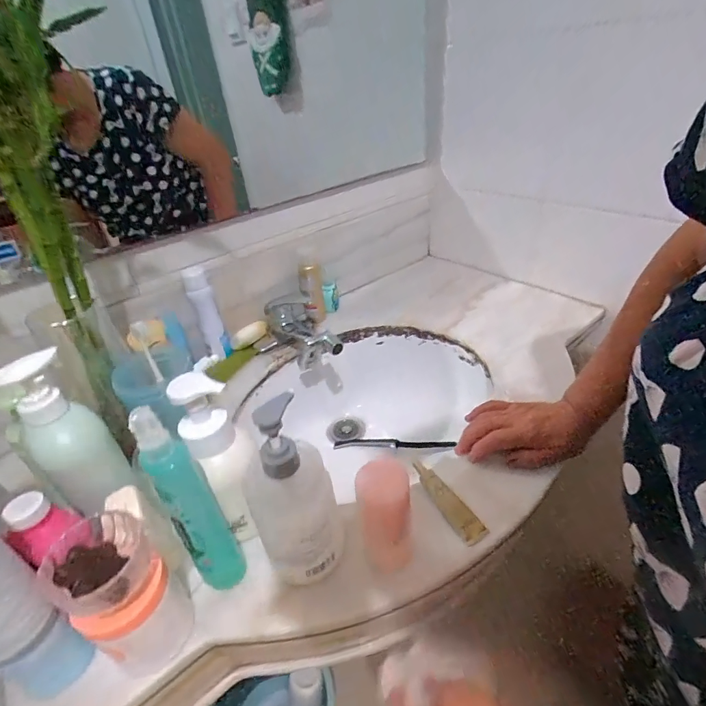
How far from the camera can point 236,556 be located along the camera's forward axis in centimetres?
40.3

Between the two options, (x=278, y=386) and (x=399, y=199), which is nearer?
(x=278, y=386)

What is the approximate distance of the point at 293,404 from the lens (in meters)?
0.779

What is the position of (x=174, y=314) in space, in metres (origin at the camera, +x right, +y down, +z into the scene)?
(-0.274, -0.059, 0.626)

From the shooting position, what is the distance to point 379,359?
79.1 cm

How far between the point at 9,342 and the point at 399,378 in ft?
1.980

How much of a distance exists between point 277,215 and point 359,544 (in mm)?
533

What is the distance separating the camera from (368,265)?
0.879 metres

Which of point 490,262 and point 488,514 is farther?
point 490,262

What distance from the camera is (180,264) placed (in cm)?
64.6

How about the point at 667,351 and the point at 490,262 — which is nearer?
the point at 667,351

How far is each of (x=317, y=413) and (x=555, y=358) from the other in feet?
1.435

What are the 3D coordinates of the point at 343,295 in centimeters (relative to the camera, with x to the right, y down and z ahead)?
(-2.1, -11.8, 84.4)

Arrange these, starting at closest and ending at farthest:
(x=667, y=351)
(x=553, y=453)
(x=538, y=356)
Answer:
1. (x=667, y=351)
2. (x=553, y=453)
3. (x=538, y=356)

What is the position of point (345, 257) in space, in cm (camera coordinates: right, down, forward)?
(-1.5, -19.8, 84.4)

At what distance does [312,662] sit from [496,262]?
0.787 metres

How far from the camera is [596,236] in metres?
0.817

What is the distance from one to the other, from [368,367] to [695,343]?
578 mm

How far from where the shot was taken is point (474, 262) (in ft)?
2.974

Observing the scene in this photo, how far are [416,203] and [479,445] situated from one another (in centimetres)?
59.5

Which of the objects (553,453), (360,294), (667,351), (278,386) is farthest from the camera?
(360,294)

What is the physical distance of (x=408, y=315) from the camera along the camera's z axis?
788 mm

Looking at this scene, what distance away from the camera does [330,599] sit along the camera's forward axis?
0.385 metres
